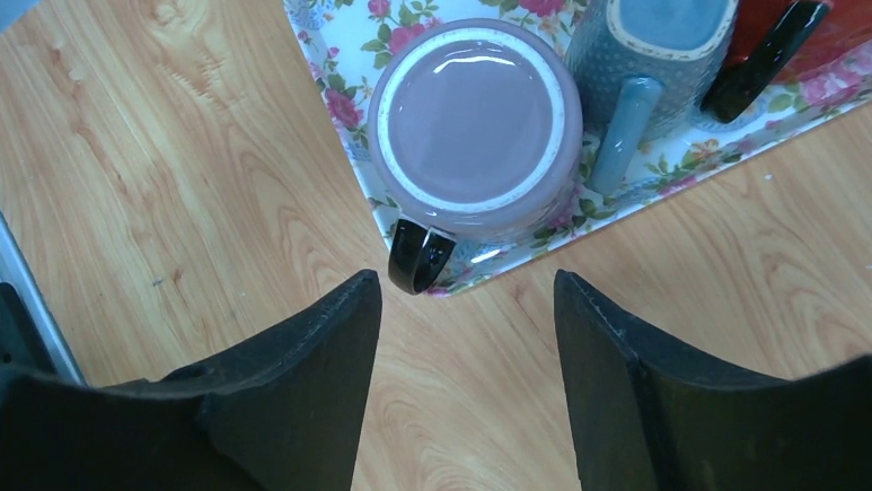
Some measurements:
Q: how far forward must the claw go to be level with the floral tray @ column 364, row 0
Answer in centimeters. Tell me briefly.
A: The floral tray: 19.8 centimetres.
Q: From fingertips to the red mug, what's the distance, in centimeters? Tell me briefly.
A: My estimate: 16.8 centimetres.
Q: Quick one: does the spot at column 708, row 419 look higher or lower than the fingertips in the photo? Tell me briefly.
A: The spot at column 708, row 419 is lower in the photo.
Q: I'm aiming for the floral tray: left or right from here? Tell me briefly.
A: From what I can see, left.
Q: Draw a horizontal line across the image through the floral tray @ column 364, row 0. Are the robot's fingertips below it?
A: Yes.
